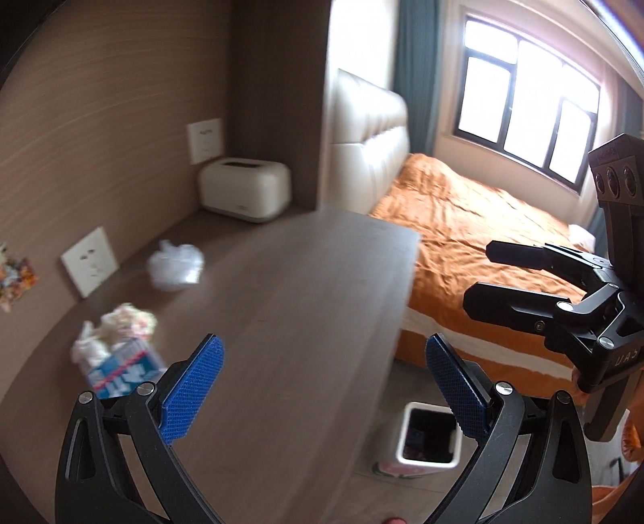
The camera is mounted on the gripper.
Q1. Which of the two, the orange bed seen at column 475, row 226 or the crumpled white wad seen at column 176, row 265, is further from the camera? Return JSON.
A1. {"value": "orange bed"}

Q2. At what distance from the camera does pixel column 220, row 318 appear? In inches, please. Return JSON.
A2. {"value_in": 10.6}

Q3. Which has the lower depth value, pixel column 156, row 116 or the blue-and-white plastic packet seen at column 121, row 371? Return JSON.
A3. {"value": "blue-and-white plastic packet seen at column 121, row 371"}

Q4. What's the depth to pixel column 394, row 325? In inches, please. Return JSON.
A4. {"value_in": 11.0}

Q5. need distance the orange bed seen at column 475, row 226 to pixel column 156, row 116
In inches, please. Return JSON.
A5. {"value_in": 53.5}

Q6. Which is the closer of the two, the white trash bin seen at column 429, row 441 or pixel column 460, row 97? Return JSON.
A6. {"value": "white trash bin seen at column 429, row 441"}

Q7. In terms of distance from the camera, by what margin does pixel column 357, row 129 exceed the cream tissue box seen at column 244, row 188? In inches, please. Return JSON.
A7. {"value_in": 11.6}

